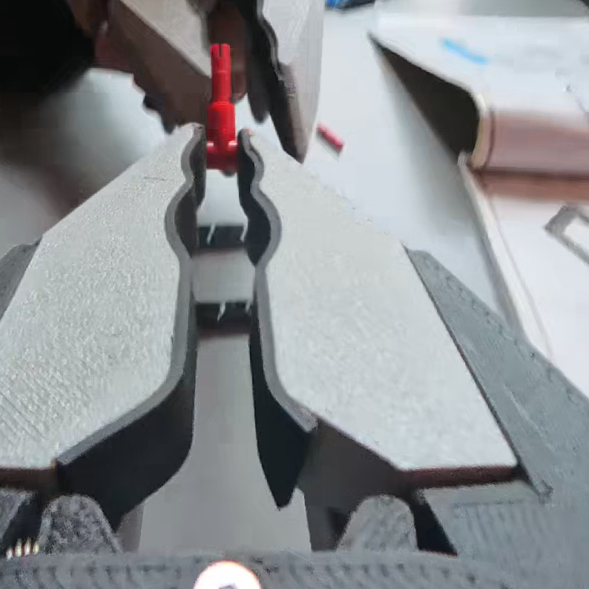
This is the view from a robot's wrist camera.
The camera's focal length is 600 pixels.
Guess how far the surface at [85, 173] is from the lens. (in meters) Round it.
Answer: 0.31 meters
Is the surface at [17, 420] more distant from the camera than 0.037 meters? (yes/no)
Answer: yes
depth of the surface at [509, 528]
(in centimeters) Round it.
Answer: 7 centimeters
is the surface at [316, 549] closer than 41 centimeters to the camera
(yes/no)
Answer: yes
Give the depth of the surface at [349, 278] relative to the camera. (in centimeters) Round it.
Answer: 9 centimeters
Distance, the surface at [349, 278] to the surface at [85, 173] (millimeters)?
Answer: 256 millimeters
